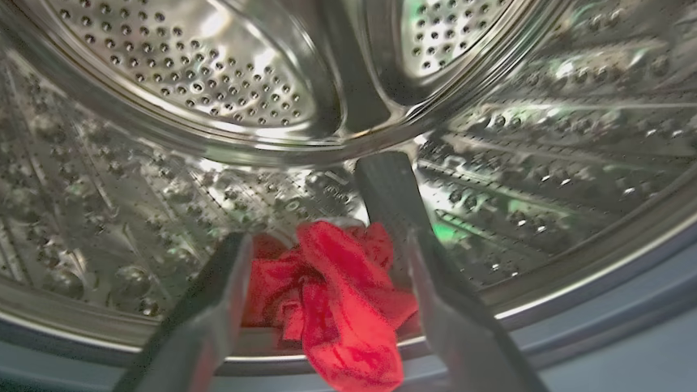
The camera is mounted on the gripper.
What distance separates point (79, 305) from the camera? ~16.2 cm
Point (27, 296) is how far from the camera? ~14.4 cm
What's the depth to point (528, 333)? ~21.0 cm
